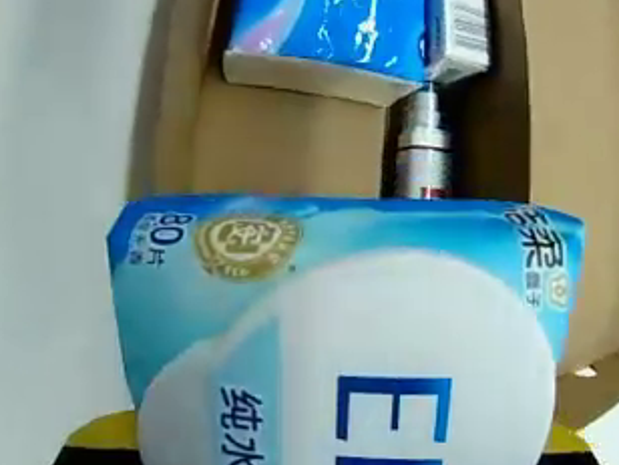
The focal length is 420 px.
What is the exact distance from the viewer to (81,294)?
0.22m

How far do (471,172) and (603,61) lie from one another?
0.394 ft

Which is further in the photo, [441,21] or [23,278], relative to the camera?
[23,278]

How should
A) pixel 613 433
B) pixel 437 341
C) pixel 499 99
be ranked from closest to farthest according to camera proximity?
1. pixel 437 341
2. pixel 499 99
3. pixel 613 433

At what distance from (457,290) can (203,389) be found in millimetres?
44

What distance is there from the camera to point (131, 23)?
22.0 centimetres

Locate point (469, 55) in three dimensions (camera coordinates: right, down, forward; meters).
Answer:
(0.078, -0.086, 0.184)

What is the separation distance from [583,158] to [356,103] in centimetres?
13.4

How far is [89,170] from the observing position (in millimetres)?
221

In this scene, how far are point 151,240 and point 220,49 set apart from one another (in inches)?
7.44

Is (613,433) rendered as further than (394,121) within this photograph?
Yes

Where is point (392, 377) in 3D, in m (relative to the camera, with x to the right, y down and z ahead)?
(0.013, 0.022, 0.061)

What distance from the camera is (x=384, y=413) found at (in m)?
0.06

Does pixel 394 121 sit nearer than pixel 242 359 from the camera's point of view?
No

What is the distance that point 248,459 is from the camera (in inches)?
2.53

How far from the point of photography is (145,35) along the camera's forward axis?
0.22 metres

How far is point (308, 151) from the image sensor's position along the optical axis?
0.24 meters

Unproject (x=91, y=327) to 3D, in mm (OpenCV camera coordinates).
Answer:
(-131, 57, 225)

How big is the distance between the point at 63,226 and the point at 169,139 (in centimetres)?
10.6

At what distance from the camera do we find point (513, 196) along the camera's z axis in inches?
6.88

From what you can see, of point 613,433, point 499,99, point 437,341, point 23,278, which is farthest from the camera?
point 613,433

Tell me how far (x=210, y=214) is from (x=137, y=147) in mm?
177

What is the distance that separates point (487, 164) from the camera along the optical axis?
0.633ft
